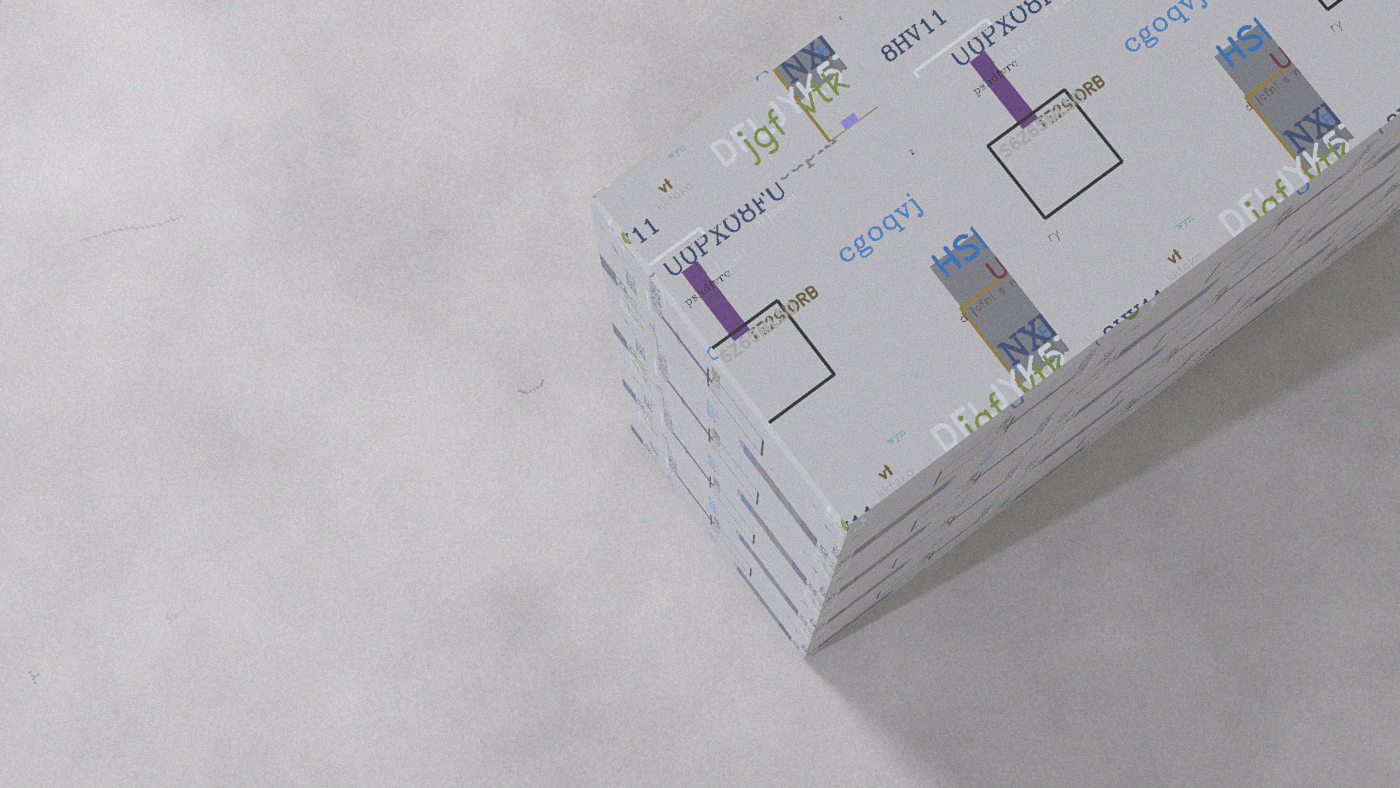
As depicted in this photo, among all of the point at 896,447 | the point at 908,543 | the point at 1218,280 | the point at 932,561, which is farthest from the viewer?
the point at 932,561

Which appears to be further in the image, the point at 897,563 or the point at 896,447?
the point at 897,563

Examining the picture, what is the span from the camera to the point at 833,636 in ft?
1.892

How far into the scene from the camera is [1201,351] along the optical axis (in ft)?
1.841

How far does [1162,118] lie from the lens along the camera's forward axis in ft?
1.298

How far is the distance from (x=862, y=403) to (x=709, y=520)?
6.95 inches

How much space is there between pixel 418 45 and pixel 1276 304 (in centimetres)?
19.1

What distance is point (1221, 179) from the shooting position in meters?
0.394

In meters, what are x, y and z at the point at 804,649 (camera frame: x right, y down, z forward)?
(0.021, 0.051, 0.562)

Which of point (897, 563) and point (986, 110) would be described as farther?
point (897, 563)

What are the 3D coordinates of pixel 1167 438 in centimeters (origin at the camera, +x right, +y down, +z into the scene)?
(9.8, 0.9, 58.9)

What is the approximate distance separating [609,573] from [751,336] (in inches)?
7.91

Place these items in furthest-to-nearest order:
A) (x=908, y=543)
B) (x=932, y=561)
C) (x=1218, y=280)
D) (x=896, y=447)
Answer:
1. (x=932, y=561)
2. (x=908, y=543)
3. (x=1218, y=280)
4. (x=896, y=447)

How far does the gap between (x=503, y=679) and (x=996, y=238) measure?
22.0 centimetres

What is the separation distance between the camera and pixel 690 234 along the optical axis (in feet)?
1.290

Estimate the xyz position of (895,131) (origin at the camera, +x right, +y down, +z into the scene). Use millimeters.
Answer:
(28, -37, 396)

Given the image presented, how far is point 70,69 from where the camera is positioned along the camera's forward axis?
60.5cm

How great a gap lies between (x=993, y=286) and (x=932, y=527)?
104 millimetres

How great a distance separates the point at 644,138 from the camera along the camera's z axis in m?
0.601

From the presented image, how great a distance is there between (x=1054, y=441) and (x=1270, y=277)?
4.9cm

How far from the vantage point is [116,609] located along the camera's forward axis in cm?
58.4

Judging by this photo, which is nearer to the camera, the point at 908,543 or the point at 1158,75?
the point at 1158,75

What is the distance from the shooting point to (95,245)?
0.598 meters
